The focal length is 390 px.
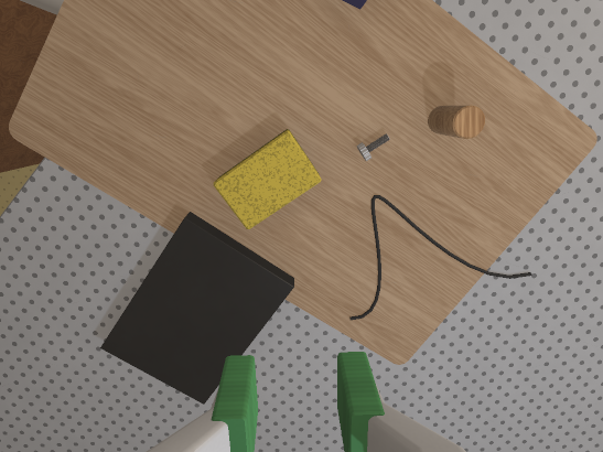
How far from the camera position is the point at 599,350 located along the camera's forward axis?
1.621 ft

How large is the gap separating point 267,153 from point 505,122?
251 millimetres

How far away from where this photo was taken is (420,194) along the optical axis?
42.6 centimetres

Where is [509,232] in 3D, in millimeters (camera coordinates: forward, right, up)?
(442, 236, -7)

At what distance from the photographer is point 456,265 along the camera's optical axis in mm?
453

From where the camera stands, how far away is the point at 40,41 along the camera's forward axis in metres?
0.71

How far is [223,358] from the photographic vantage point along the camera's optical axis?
45.1 cm

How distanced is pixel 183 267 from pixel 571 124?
438 mm

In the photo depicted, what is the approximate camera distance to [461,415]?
51.8 cm

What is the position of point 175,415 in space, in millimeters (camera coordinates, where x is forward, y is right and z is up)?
(505, -165, -247)

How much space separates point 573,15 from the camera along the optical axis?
37.8 centimetres

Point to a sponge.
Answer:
[267, 180]

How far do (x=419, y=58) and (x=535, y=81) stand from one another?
0.12 m

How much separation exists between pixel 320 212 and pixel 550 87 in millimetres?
267

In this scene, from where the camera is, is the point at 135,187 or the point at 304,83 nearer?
the point at 304,83

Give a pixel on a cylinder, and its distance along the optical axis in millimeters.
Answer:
(456,120), 339 millimeters

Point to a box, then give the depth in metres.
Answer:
(197, 309), 0.431 metres

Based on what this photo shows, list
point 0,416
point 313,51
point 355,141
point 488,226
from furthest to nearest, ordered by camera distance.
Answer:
point 0,416, point 488,226, point 355,141, point 313,51

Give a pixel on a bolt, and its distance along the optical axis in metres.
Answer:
[372,147], 0.396 metres

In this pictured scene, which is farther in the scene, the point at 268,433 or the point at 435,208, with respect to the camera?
the point at 268,433

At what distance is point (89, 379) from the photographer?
1.591 ft
